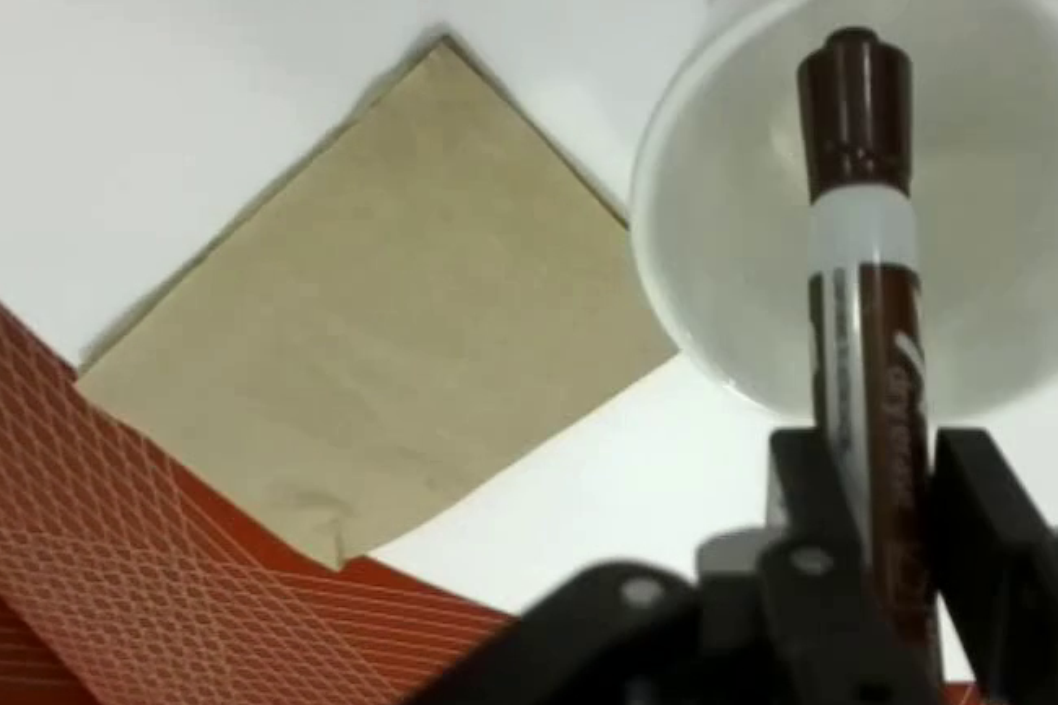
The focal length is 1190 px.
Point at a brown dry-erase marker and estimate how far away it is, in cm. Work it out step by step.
Location: (865, 363)
Opposite edges: (814, 355), (921, 350)
Size in the image = √((921 − 814)² + (355 − 350)²) = 107 px
Actual size ≈ 1.5 cm
Depth = focal length × actual size ÷ size in the image = 1190 × 1.5 ÷ 107 = 16.7 cm
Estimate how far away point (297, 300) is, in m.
0.339
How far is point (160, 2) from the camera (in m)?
0.290
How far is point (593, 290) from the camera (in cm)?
32.8
